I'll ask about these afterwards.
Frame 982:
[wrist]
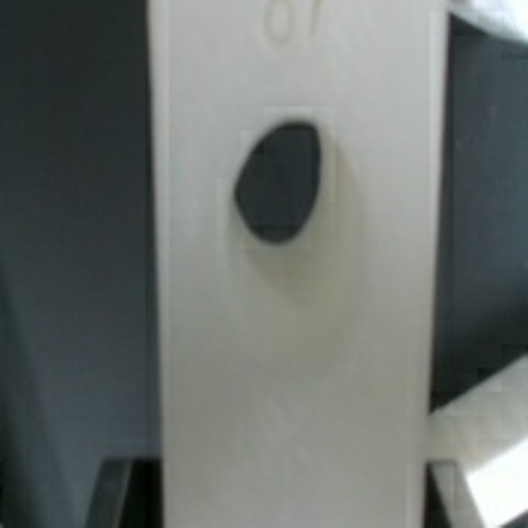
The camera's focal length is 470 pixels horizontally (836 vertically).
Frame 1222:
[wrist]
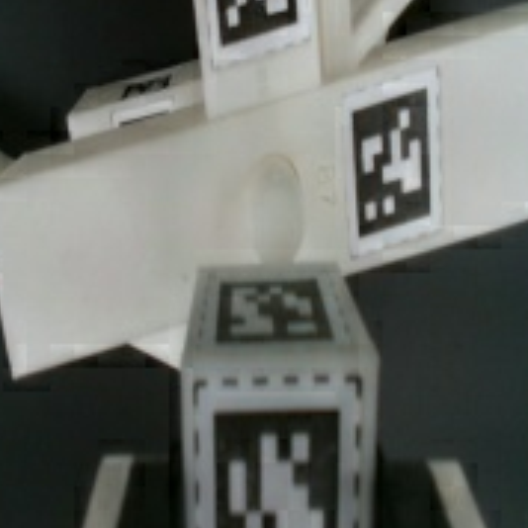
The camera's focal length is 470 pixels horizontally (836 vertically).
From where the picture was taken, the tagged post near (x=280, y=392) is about 0.072 m away.
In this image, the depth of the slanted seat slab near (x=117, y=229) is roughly 0.123 m.
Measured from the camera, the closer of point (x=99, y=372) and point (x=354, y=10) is point (x=354, y=10).
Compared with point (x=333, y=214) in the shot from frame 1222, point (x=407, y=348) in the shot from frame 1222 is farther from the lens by 0.116 m.
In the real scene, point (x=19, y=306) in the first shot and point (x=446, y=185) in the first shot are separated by 0.184 m, point to point.
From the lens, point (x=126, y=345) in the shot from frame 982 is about 0.202 m away.
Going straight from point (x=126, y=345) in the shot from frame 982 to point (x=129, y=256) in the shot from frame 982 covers 0.023 m.
